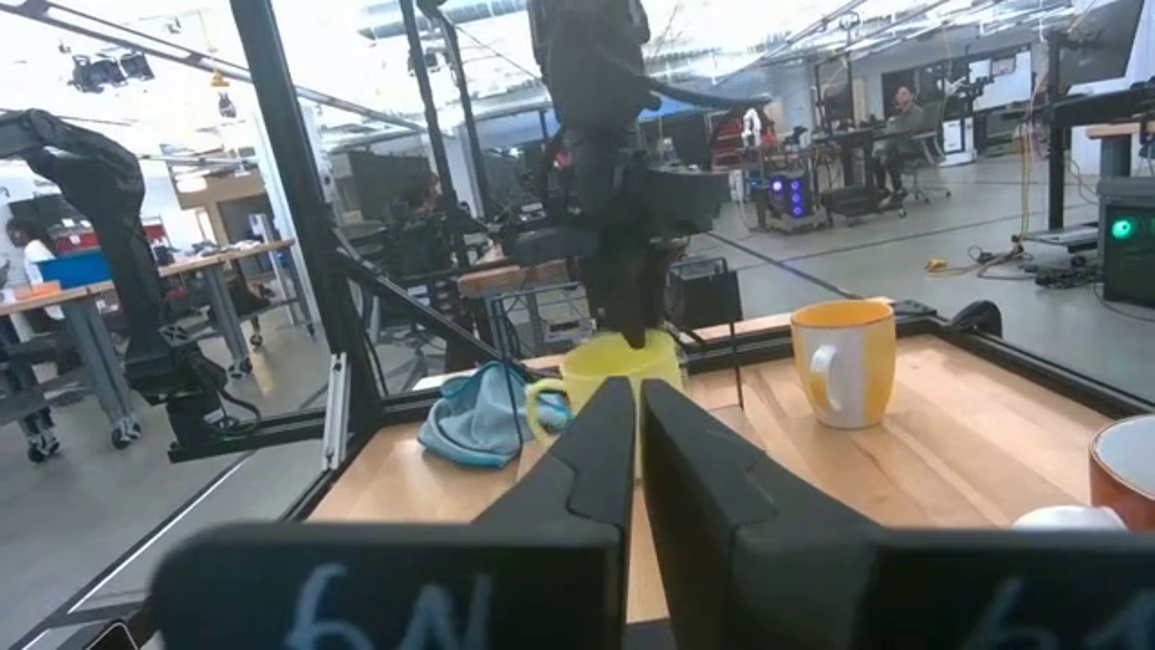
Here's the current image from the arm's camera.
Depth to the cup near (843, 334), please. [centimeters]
51.1cm

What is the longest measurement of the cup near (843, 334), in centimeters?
12.2cm

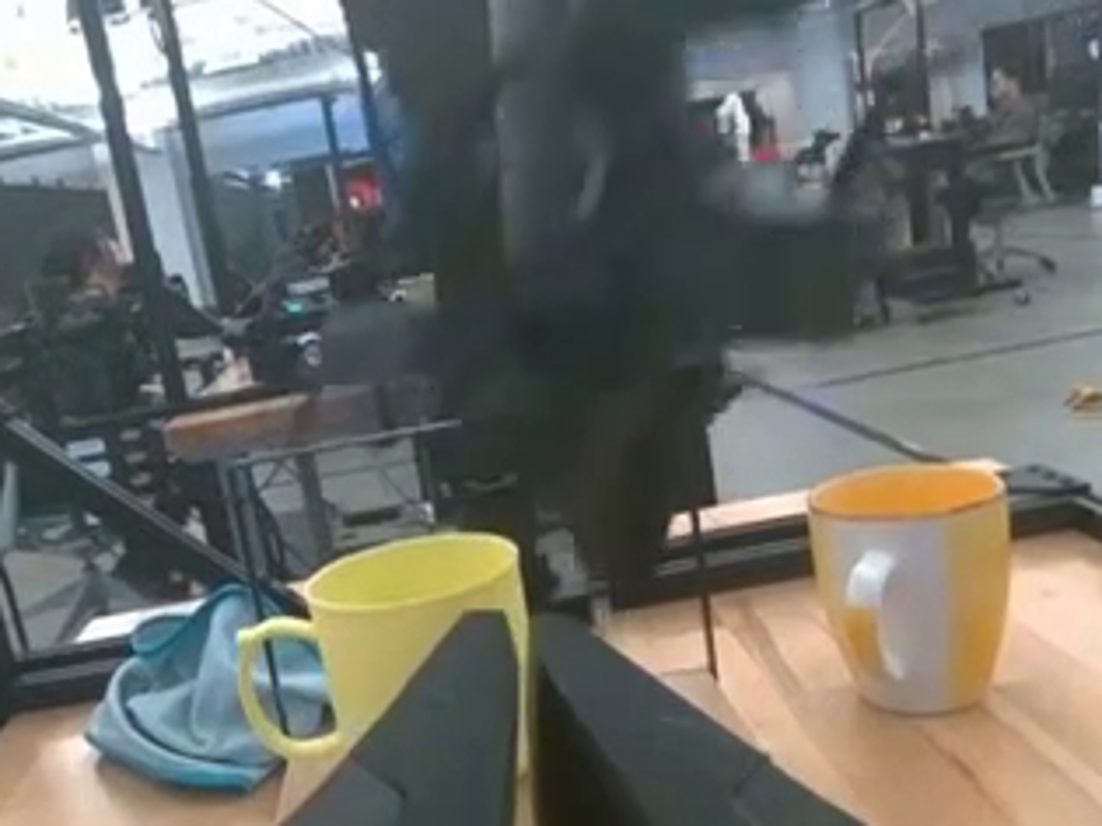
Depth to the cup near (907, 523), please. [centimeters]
51.3cm

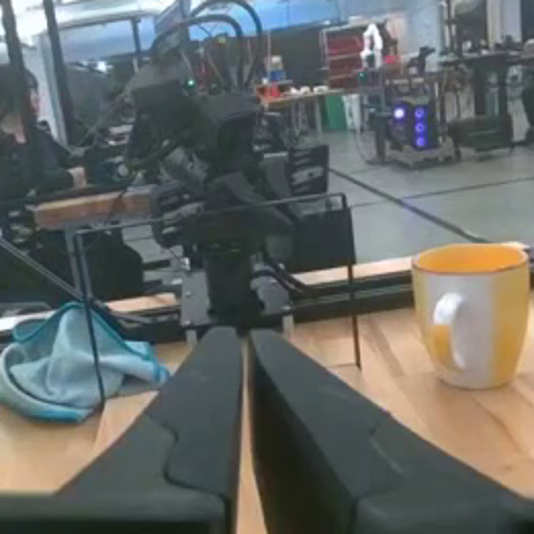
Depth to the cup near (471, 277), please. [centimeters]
51.2cm

